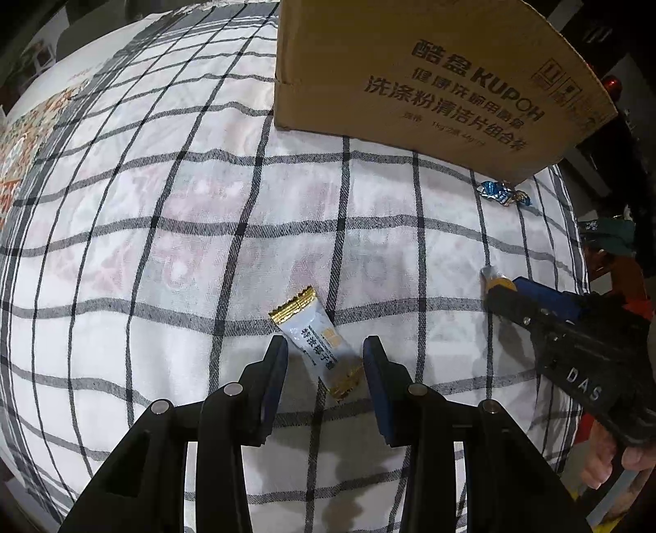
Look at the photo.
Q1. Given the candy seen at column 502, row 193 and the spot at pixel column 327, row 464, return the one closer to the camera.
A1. The spot at pixel column 327, row 464.

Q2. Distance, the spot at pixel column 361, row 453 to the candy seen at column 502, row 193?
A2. About 8.8 inches.

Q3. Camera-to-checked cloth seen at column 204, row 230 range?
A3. About 5.2 inches.

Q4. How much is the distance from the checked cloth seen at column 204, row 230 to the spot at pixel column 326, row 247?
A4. About 2.8 inches.

